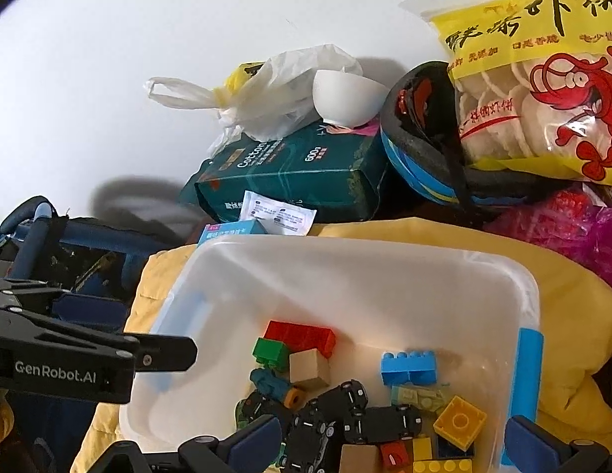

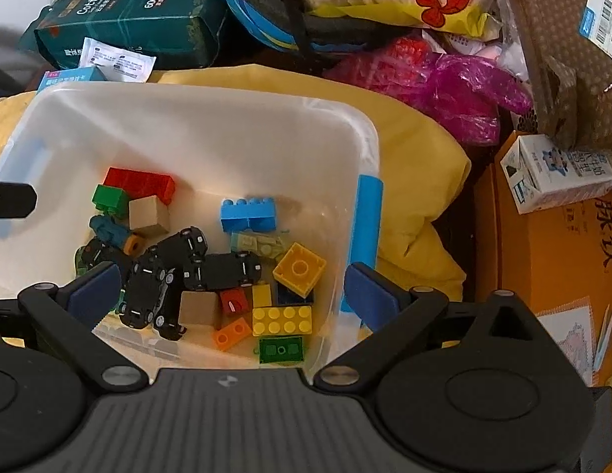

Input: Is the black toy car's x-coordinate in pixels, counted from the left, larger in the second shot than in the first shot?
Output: no
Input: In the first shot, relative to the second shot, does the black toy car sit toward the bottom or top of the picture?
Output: bottom
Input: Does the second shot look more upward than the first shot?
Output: no
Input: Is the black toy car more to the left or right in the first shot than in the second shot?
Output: right
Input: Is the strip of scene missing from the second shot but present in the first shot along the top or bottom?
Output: top
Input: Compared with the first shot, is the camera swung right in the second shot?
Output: yes
